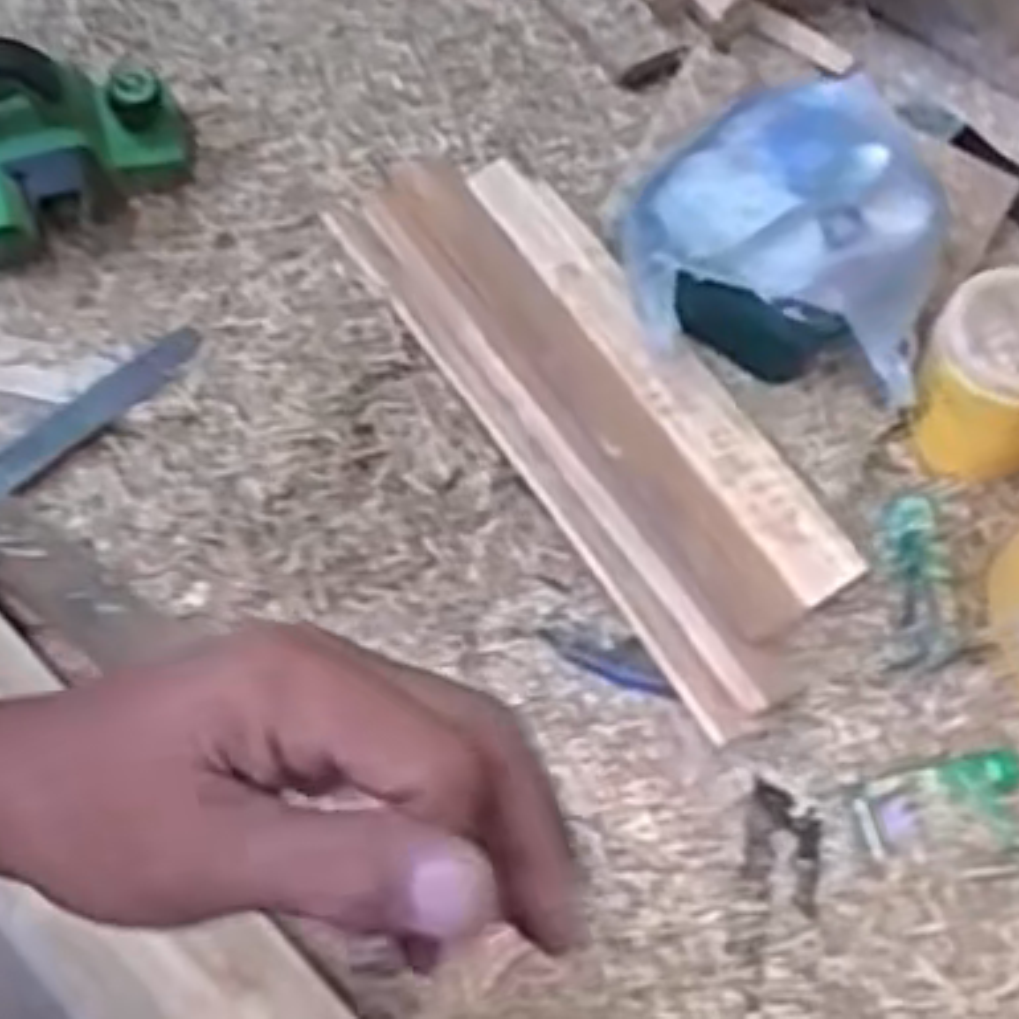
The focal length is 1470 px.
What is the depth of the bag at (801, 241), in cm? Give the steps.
Endpoints: (613, 233), (947, 233)
True size ≈ 22.8 cm
Size in the image = 947 − 613 = 334 px
Distance from the camera = focal length × true size ÷ size in the image = 1470 × 22.8 ÷ 334 = 100.3 cm
